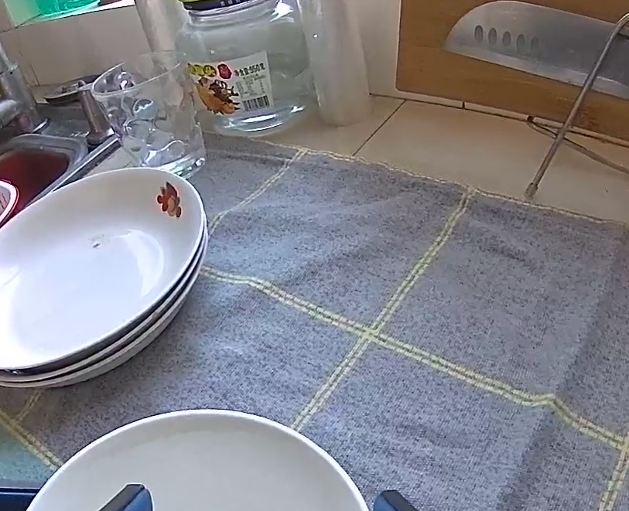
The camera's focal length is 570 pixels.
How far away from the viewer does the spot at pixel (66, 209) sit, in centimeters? 40.2 centimeters
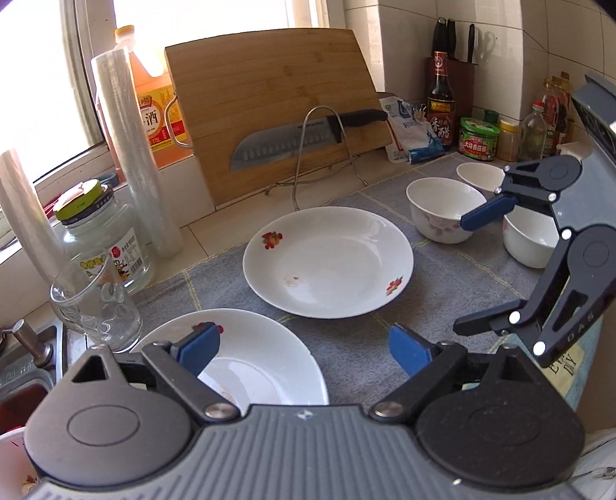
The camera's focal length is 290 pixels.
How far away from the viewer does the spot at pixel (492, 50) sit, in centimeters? 45.3 centimeters
